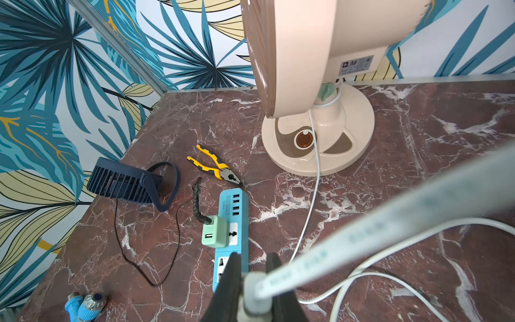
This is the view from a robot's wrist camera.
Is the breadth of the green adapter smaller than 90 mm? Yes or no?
yes
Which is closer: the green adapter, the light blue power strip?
green adapter
